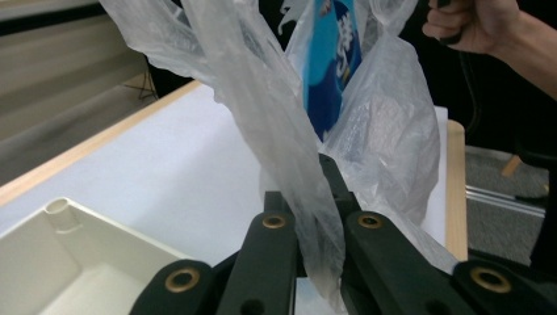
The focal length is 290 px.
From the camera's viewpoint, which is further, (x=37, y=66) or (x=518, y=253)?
(x=37, y=66)

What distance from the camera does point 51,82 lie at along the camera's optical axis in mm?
1329

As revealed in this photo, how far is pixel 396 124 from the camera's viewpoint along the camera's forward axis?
166 millimetres

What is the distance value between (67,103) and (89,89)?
0.446ft

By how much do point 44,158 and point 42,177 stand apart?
4.503 feet

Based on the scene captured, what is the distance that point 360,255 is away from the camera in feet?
0.207

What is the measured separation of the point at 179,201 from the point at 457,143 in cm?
45.2

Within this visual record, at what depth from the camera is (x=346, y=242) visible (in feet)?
0.236

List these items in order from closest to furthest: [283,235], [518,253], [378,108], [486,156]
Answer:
[283,235] → [378,108] → [518,253] → [486,156]

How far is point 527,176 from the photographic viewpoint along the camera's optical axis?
52.39 inches

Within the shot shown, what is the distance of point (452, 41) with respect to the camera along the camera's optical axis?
0.360m

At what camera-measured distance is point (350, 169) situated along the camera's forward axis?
6.37 inches

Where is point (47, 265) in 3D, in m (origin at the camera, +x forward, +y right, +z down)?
(0.251, -0.204, 0.097)

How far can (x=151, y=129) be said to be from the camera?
489 millimetres

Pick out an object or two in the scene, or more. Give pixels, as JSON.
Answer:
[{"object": "blue packet", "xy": [335, 59]}, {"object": "film", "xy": [263, 84]}]

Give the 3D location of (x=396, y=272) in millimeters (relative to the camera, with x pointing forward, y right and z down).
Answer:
(55, 23, 22)

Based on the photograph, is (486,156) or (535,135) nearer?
(535,135)

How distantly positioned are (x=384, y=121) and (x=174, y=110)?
1.520 feet
